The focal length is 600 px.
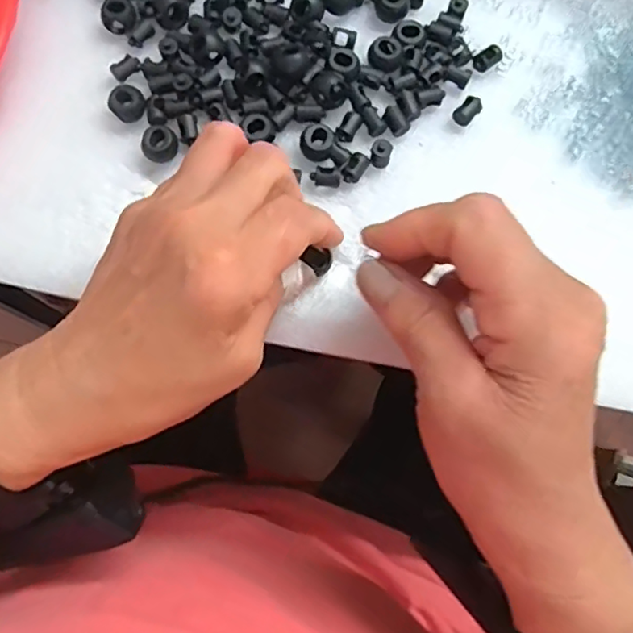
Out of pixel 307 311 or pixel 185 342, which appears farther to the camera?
pixel 307 311

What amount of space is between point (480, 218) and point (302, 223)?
73mm

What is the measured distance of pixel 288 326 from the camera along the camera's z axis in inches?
10.73

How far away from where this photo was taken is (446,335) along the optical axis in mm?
203

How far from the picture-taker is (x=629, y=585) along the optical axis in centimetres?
21.2

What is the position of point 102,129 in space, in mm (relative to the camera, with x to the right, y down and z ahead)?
(-107, -93, 292)

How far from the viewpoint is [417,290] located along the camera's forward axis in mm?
218

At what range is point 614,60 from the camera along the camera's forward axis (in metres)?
0.299

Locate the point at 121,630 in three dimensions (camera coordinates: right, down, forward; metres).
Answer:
(-0.079, 0.126, 0.244)

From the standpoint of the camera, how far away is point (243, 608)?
28.2 cm

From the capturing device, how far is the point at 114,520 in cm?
26.0

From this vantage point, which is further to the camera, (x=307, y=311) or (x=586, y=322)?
(x=307, y=311)

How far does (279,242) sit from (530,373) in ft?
0.326

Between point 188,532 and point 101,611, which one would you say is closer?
point 101,611

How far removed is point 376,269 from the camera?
8.85 inches

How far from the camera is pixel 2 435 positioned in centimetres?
21.0

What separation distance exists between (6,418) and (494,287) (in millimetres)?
173

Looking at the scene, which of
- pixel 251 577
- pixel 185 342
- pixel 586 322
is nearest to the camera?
pixel 586 322

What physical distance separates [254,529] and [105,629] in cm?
13.3

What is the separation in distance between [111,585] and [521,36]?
33.3cm

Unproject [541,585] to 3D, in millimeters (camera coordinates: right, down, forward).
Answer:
(76, 91, 206)

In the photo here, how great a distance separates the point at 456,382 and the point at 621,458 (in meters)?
0.457

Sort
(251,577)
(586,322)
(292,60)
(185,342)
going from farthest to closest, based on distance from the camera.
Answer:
(251,577) > (292,60) > (185,342) > (586,322)
